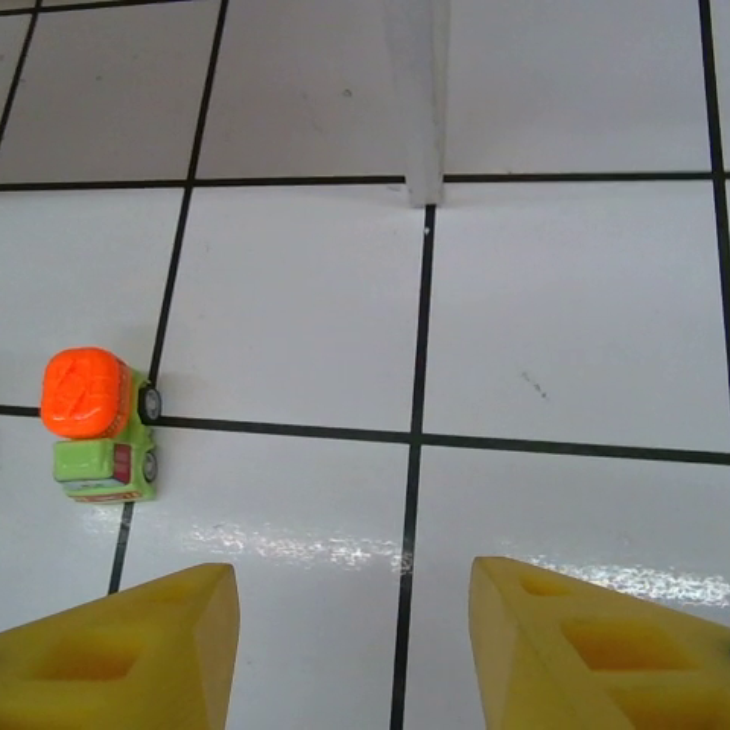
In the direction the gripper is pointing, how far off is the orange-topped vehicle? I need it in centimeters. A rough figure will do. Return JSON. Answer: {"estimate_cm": 10}
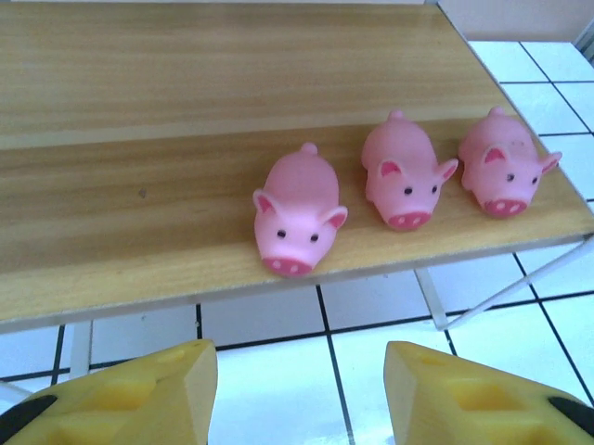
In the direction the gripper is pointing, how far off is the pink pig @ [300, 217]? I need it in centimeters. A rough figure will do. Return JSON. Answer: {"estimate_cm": 4}
